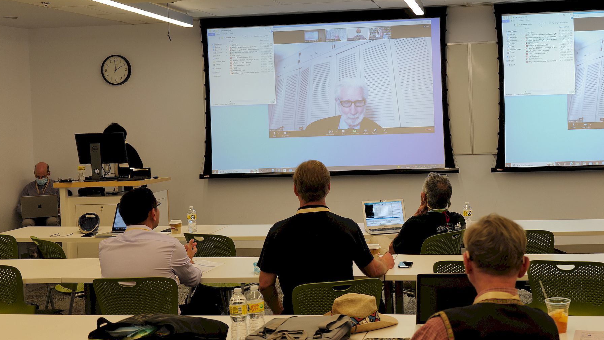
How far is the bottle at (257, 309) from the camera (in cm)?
319.1
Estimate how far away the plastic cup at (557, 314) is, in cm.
310.8
